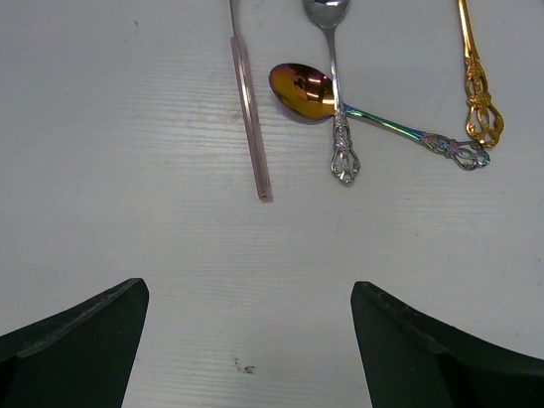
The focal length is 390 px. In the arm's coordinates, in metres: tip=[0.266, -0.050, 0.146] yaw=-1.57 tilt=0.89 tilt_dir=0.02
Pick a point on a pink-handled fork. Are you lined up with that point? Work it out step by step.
Pink-handled fork: at (249, 119)
Spot straight below the gripper: (260, 269)
Gap right in the image ≈ -0.007 m
Gap up in the image ≈ 0.107 m
Image right, in the arm's axes = (cos(yaw), sin(yaw)) = (cos(-1.57), sin(-1.57)) = (0.001, -1.000)
Image up, in the arm's axes = (-sin(yaw), cos(yaw)) = (1.000, 0.001)
Move = gap right · image right + gap up · image up = -0.007 · (0.001, -1.000) + 0.107 · (1.000, 0.001) = (0.107, 0.007) m
Target = tip + move = (0.266, -0.050) + (0.107, 0.007) = (0.373, -0.043) m
Distance to move = √(0.107² + 0.007²) = 0.107 m
Lined up (within 0.02 m)? 0.107 ≥ 0.02, so no
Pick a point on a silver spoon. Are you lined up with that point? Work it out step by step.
Silver spoon: at (332, 60)
Spot straight below the gripper: (260, 269)
Gap right in the image ≈ 0.051 m
Gap up in the image ≈ 0.149 m
Image right, in the arm's axes = (cos(yaw), sin(yaw)) = (cos(-1.57), sin(-1.57)) = (0.001, -1.000)
Image up, in the arm's axes = (-sin(yaw), cos(yaw)) = (1.000, 0.001)
Move = gap right · image right + gap up · image up = 0.051 · (0.001, -1.000) + 0.149 · (1.000, 0.001) = (0.149, -0.051) m
Target = tip + move = (0.266, -0.050) + (0.149, -0.051) = (0.415, -0.101) m
Distance to move = √(0.149² + (-0.051)²) = 0.157 m
Lined up (within 0.02 m)? 0.157 ≥ 0.02, so no
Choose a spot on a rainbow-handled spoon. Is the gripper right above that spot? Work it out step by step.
Rainbow-handled spoon: at (307, 88)
Spot straight below the gripper: (260, 269)
Gap right in the image ≈ 0.032 m
Gap up in the image ≈ 0.122 m
Image right, in the arm's axes = (cos(yaw), sin(yaw)) = (cos(-1.57), sin(-1.57)) = (0.001, -1.000)
Image up, in the arm's axes = (-sin(yaw), cos(yaw)) = (1.000, 0.001)
Move = gap right · image right + gap up · image up = 0.032 · (0.001, -1.000) + 0.122 · (1.000, 0.001) = (0.122, -0.032) m
Target = tip + move = (0.266, -0.050) + (0.122, -0.032) = (0.388, -0.082) m
Distance to move = √(0.122² + (-0.032)²) = 0.126 m
Lined up (within 0.02 m)? 0.126 ≥ 0.02, so no
